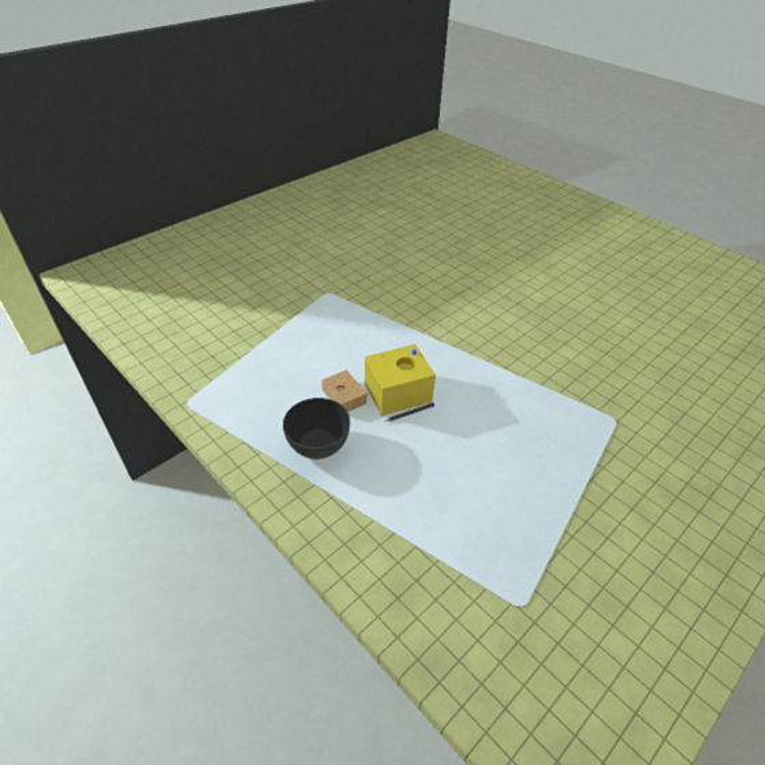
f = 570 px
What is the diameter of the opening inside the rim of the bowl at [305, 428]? 3.7 inches
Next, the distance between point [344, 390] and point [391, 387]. 3.4 inches
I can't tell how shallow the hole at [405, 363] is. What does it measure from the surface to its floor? 0.6 inches
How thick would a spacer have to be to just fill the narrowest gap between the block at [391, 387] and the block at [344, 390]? 0.5 inches
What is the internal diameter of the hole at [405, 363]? 1.2 inches
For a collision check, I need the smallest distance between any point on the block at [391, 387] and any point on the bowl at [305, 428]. 2.5 inches
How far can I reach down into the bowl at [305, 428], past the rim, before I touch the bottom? 1.9 inches
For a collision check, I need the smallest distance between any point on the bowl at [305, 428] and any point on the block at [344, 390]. 0.9 inches
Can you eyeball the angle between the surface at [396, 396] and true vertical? 0°
